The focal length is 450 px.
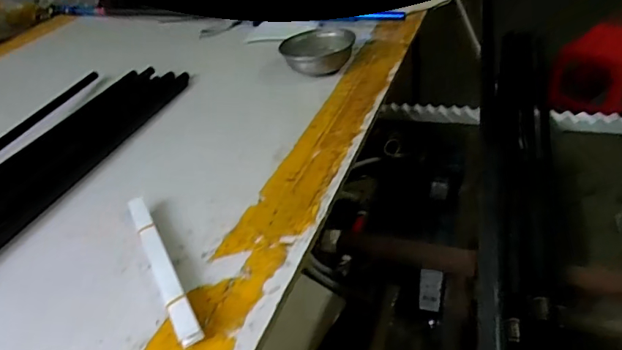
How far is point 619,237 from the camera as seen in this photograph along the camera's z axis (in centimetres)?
124.0

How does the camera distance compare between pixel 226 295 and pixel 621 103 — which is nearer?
pixel 226 295

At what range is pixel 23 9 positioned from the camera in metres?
1.366

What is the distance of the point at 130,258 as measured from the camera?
0.529 metres

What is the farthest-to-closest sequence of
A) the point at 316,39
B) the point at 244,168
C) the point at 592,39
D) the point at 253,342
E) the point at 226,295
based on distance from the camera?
the point at 592,39
the point at 316,39
the point at 244,168
the point at 226,295
the point at 253,342

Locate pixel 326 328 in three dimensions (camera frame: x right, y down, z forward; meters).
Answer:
(0.037, 0.365, 1.066)

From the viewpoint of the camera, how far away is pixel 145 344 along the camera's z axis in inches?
17.14

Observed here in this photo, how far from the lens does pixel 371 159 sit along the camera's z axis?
1.369m

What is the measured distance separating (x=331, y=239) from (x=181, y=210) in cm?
26.3

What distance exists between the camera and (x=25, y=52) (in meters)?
1.176

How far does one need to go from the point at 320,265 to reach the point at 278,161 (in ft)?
1.813

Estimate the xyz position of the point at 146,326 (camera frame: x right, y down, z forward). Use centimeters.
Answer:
(-16.6, 15.3, 45.2)

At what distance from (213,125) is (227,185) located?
0.160 metres

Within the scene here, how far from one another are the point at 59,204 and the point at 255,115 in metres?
0.316

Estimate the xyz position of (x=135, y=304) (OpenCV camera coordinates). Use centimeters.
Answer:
(-18.7, 13.8, 47.7)

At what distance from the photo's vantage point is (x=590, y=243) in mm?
1232

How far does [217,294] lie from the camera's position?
471mm

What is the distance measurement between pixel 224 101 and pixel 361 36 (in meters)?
0.353

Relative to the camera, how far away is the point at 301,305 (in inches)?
41.73

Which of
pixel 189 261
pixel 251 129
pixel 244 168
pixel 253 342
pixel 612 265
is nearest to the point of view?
pixel 253 342

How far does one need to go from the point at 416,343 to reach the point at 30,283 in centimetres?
82.5

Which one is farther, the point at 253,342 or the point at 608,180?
the point at 608,180
